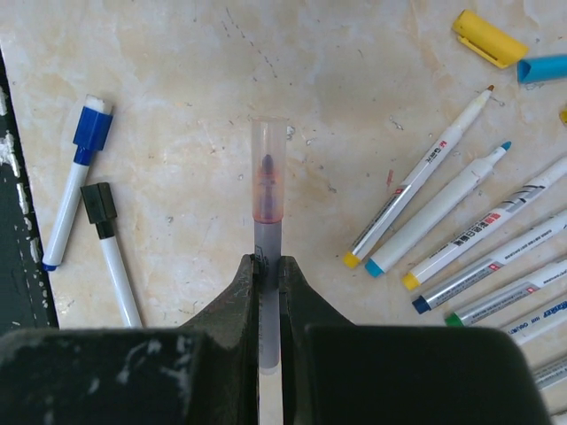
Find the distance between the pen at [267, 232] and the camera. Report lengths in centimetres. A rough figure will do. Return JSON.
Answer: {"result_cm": 13}
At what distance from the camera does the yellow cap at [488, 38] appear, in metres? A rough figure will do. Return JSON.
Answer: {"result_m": 0.19}
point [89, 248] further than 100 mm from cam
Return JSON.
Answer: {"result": true}
